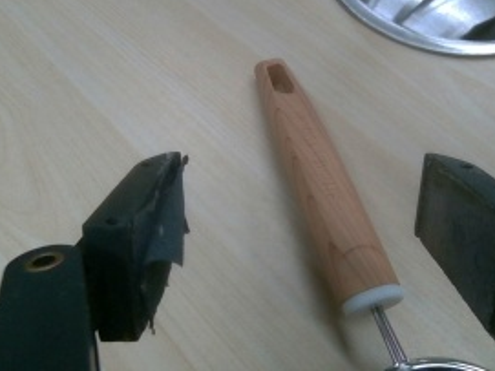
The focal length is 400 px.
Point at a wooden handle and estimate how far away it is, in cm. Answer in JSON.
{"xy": [357, 267], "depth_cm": 13.1}
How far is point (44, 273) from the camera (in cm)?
6.1
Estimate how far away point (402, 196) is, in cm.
16.9
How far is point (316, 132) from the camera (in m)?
0.169
